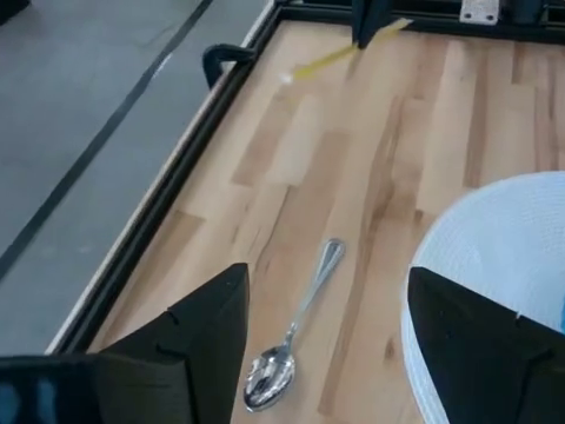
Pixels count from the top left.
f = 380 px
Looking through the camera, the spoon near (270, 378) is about 33 cm away.
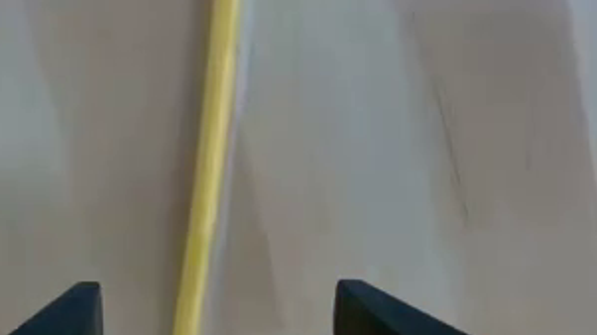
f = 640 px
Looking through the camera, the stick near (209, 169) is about 16 cm away.
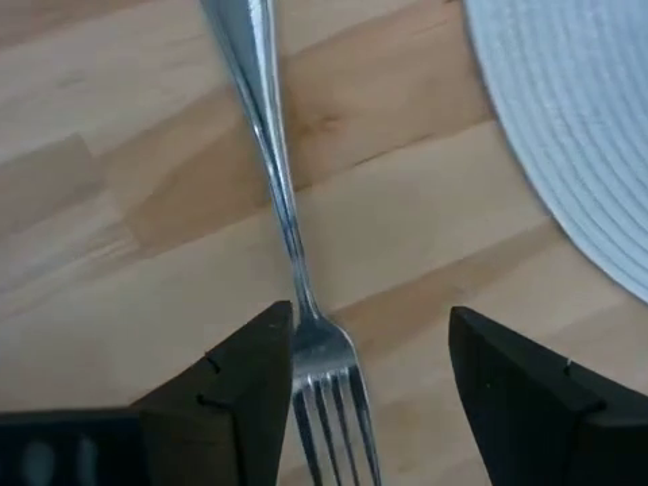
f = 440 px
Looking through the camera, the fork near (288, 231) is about 15 cm away.
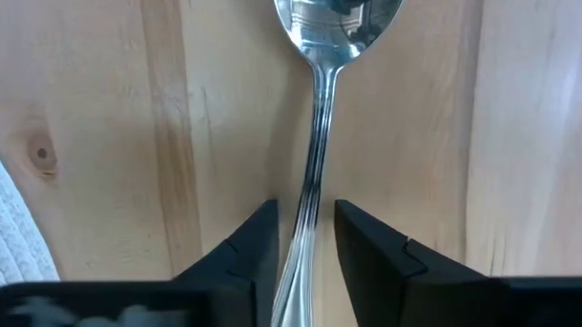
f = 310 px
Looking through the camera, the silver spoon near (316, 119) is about 10 cm away.
